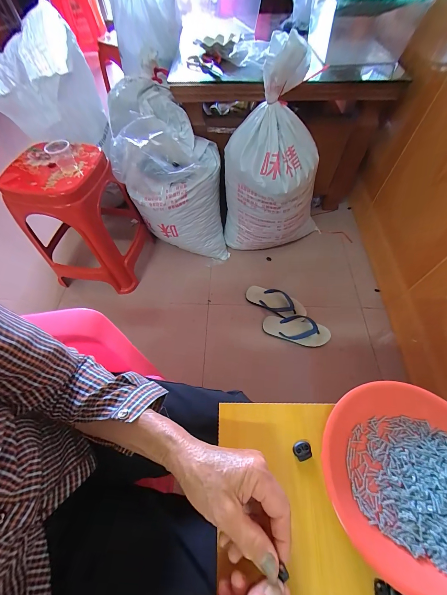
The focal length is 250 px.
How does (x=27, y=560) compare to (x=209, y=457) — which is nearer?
(x=209, y=457)

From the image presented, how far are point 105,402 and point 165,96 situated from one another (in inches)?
37.28

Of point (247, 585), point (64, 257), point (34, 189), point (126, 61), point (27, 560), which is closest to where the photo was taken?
point (247, 585)

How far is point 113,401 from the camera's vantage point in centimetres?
31.1

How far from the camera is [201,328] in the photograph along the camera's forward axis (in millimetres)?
927

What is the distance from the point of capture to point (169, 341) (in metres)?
0.903

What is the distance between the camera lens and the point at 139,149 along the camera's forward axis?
723mm

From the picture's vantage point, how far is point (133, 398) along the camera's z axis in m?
0.316

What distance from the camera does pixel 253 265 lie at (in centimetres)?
106.0

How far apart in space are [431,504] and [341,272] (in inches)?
34.11

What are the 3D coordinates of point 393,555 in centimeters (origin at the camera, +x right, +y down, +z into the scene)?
(17.1, 25.9, 25.0)

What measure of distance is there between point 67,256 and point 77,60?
2.638 feet

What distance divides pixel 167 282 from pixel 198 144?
0.525 metres

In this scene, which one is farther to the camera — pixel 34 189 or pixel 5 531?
pixel 34 189

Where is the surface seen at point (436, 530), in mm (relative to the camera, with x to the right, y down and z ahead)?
(221, 243, 259)

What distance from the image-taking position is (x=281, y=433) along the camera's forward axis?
0.317 m

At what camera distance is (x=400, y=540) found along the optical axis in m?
0.260

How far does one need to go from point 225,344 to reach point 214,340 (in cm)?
4.5

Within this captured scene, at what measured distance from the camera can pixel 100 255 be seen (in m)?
0.851

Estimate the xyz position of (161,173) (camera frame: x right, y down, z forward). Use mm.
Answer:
(-175, -354, 708)

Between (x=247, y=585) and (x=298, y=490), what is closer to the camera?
(x=247, y=585)

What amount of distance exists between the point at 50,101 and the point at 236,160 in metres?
0.608

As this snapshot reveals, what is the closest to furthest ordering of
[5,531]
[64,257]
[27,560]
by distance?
[5,531] < [27,560] < [64,257]
